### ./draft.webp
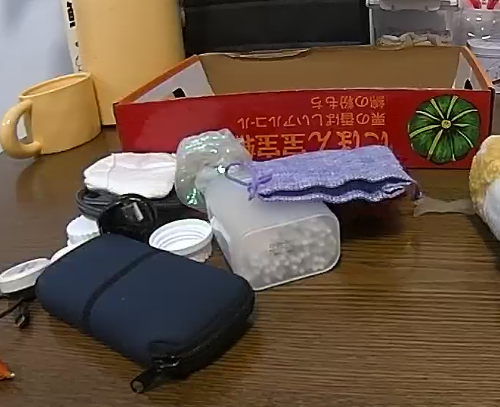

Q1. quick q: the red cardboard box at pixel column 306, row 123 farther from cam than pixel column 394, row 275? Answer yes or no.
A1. yes

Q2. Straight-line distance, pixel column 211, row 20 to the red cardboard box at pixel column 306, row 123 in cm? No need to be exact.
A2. 39 centimetres

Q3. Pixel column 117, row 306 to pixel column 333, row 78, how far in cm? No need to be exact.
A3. 46 centimetres

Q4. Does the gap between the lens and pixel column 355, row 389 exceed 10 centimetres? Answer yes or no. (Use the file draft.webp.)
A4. yes

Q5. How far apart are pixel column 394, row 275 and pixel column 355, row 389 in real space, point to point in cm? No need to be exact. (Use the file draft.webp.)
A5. 9 centimetres

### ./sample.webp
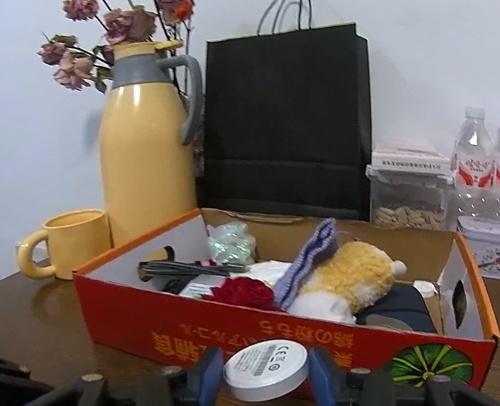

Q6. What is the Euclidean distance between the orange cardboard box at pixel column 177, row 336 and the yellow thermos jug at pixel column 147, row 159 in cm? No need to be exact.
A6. 29 centimetres

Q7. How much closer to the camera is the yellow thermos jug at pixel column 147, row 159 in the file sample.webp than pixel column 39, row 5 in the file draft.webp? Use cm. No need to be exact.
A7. 48 centimetres

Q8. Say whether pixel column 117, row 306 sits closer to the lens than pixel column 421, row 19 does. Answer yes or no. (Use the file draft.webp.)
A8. yes

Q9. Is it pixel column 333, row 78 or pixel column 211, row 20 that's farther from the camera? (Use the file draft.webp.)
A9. pixel column 211, row 20

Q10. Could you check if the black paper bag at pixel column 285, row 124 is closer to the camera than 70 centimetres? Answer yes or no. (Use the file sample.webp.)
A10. yes

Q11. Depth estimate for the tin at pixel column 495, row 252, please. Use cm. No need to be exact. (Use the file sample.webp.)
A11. 39 centimetres

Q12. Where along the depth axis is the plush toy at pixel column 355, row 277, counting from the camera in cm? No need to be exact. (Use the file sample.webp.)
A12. 28 centimetres

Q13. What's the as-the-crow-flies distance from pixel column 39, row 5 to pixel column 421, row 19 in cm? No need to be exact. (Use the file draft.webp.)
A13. 71 centimetres

